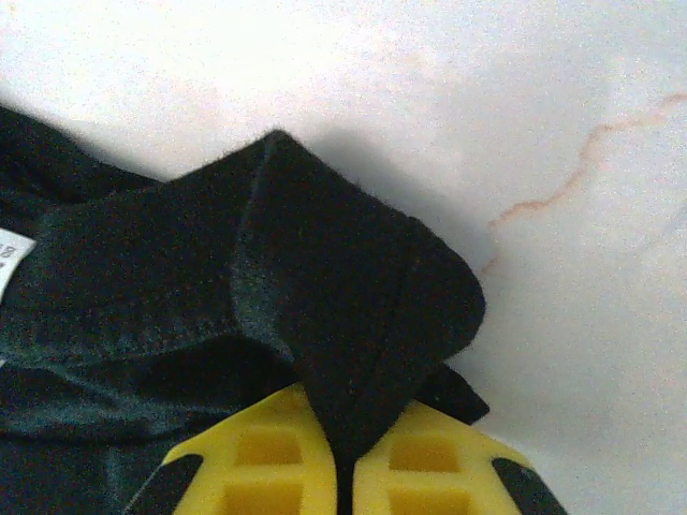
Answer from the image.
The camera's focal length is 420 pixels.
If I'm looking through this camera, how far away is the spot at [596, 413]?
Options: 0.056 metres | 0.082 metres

0.082 metres

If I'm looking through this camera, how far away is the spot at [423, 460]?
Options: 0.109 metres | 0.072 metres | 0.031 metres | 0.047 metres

0.072 metres

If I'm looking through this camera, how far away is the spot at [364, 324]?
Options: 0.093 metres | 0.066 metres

0.066 metres

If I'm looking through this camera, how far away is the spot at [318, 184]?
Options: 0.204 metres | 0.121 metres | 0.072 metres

0.072 metres

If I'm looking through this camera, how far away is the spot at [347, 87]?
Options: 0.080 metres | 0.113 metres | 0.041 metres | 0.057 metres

0.080 metres

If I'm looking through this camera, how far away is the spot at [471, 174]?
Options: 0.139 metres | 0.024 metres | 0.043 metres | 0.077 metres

0.077 metres

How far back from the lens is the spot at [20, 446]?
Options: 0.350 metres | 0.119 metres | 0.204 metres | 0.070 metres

0.119 metres

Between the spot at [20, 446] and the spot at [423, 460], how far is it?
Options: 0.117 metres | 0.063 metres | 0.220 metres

0.117 metres

